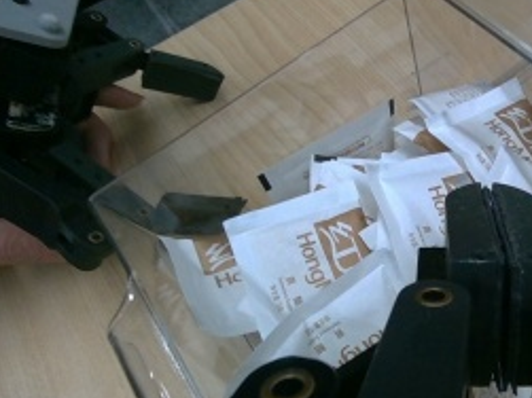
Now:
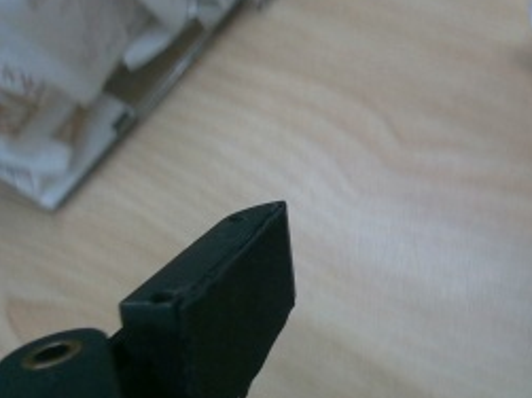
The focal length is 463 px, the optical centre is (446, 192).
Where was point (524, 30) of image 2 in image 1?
out of view
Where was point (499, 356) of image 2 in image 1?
out of view
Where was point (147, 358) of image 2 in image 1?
on the gripper
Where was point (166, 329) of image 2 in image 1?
on the gripper
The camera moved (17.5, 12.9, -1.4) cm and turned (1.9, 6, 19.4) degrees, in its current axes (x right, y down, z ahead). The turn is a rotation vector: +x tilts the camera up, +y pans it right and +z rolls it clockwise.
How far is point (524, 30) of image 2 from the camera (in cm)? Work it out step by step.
Same point in image 1: out of view, so can't triangulate
Depth ≈ 19.8 cm
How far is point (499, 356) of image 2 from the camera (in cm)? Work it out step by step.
Same point in image 1: out of view, so can't triangulate
Depth ≈ 14.0 cm
